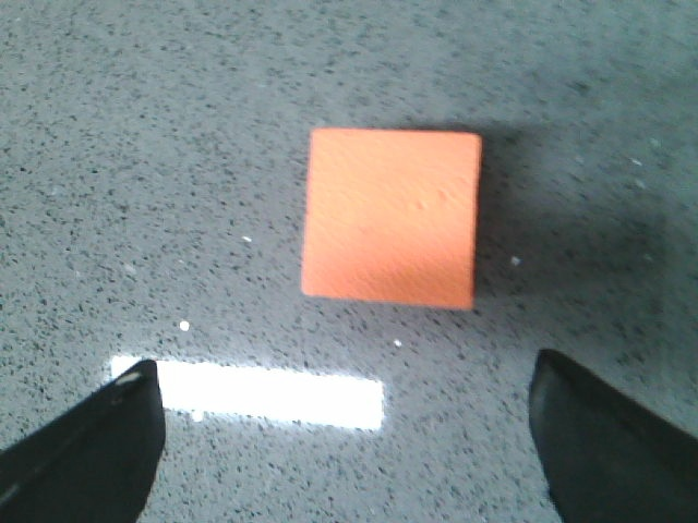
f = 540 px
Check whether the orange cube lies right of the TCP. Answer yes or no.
yes
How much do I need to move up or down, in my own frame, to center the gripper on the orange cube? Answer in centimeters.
up 1.5 centimeters
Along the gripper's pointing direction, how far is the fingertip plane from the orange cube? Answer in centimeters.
8.5 centimeters
